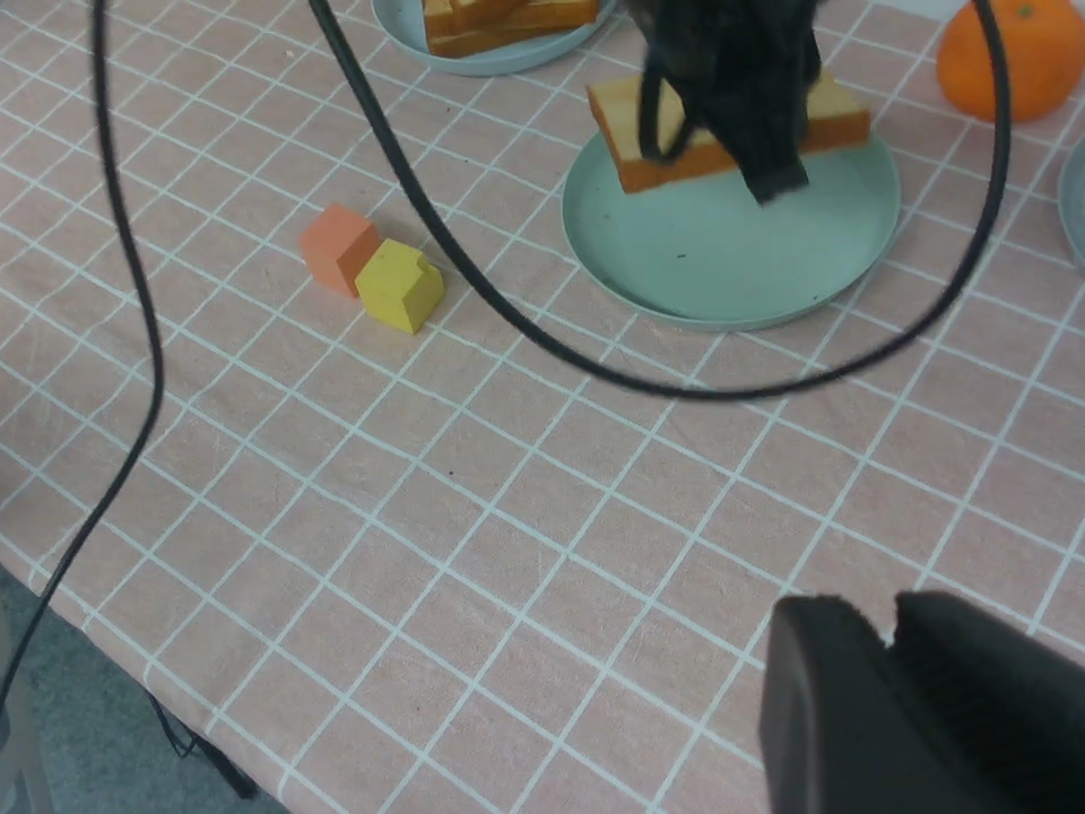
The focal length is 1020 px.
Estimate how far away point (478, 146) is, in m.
0.687
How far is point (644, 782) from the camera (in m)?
0.450
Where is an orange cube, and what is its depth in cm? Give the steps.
Position in the image: (338, 239)
Endpoints: (321, 282), (353, 211)
Size in pixels = √((353 - 321)² + (282 - 211)²) = 78 px
Physical size ≈ 4.9 cm
Distance from the camera = focal length × physical size / size in pixels = 1020 × 4.9 / 78 = 64.1 cm
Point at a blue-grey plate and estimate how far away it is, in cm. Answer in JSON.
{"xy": [513, 58], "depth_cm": 70.0}
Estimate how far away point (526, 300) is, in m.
0.609
